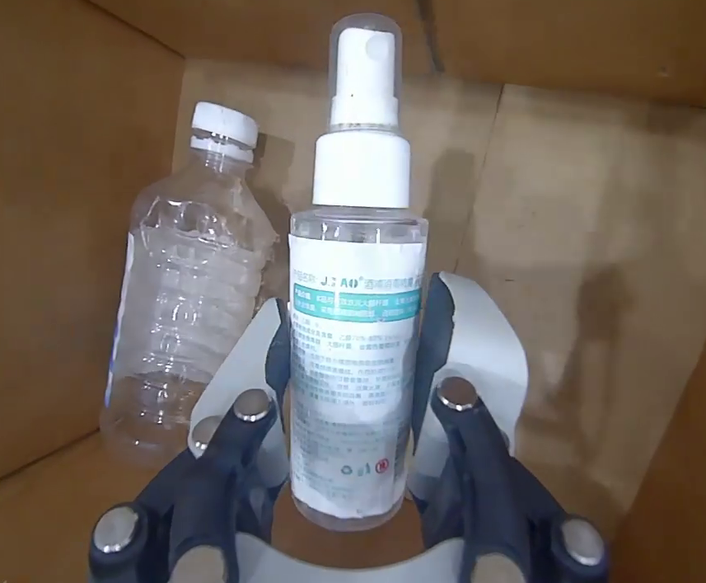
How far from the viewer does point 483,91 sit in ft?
0.604

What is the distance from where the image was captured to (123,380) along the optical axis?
20.0cm

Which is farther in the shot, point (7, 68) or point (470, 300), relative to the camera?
point (7, 68)

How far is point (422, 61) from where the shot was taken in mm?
177

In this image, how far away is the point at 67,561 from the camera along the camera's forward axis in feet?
0.476

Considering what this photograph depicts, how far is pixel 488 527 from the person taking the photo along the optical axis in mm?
60

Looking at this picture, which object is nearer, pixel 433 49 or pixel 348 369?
pixel 348 369

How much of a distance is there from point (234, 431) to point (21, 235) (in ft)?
0.515

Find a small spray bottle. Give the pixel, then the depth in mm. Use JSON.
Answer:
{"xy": [353, 317], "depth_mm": 100}

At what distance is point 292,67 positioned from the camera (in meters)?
0.208

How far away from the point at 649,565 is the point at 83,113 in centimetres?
32.4

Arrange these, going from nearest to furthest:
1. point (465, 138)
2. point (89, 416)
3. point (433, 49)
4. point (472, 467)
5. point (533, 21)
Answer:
point (472, 467), point (533, 21), point (433, 49), point (465, 138), point (89, 416)

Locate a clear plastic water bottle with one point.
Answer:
(187, 285)

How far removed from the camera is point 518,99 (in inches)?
7.07

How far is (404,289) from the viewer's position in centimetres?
10.3

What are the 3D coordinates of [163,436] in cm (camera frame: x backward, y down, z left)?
(-20.3, 7.7, 10.1)

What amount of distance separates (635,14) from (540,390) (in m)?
0.155

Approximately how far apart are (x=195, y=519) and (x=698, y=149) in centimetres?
22.2

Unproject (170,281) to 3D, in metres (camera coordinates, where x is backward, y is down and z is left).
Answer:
(-0.190, -0.004, 0.089)
